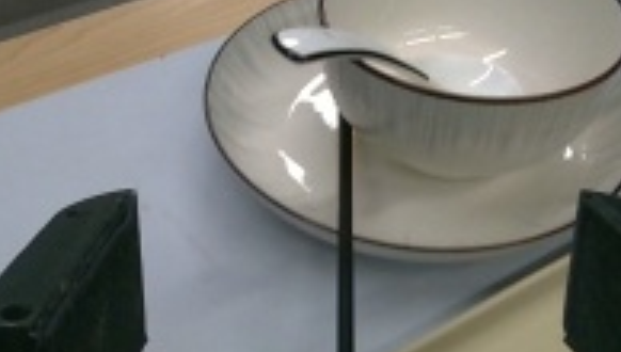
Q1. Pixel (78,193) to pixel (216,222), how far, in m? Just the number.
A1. 0.064

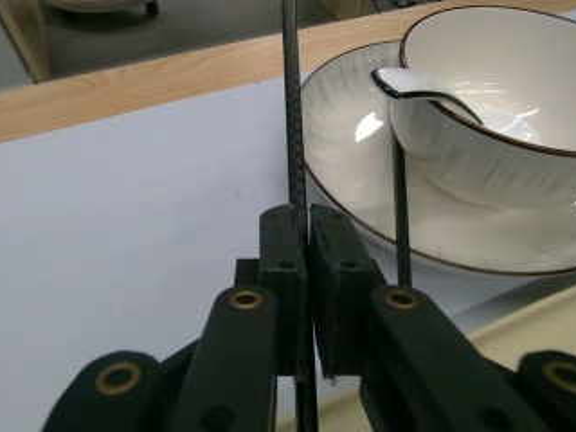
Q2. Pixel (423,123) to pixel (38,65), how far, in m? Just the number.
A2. 1.400

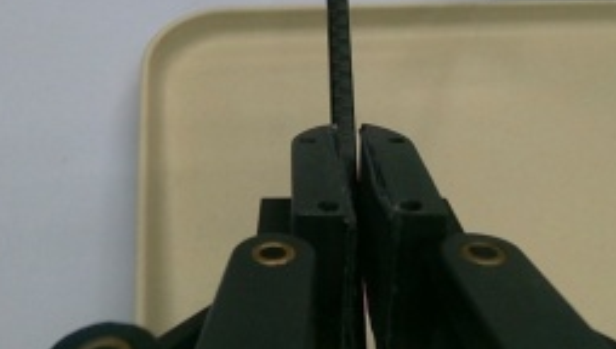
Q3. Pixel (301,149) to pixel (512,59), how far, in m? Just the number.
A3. 0.180

